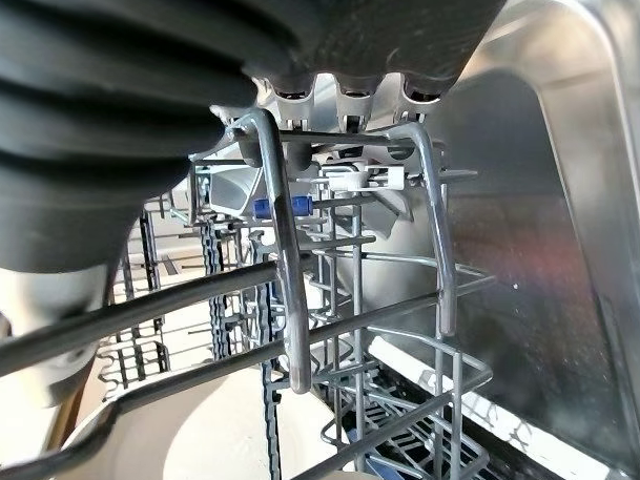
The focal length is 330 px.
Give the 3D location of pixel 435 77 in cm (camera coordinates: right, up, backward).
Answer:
(3.2, 4.5, -9.7)

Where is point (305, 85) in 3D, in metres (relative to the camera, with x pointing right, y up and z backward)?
(-0.005, 0.051, -0.113)

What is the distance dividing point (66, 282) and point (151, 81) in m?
0.05

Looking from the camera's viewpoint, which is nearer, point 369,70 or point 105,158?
point 105,158

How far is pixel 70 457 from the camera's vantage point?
9.3cm

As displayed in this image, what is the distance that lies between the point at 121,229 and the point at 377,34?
0.07m

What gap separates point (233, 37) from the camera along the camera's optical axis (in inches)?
2.34

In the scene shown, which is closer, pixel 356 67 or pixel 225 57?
pixel 225 57

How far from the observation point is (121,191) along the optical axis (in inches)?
2.50

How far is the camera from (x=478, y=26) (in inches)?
3.11

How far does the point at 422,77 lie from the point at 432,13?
0.086 ft

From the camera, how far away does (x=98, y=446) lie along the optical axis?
103 mm

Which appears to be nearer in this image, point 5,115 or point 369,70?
point 5,115

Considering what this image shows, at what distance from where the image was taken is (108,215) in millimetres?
67

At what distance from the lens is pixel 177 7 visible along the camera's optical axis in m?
0.06

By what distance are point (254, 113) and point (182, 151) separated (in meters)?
0.07

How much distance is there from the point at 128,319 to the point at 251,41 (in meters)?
0.08

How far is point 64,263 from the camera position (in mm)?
69

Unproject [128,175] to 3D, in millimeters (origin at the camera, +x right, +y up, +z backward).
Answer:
(-37, 12, -64)

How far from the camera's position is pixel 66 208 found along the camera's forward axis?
61 millimetres

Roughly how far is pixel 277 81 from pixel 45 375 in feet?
0.42
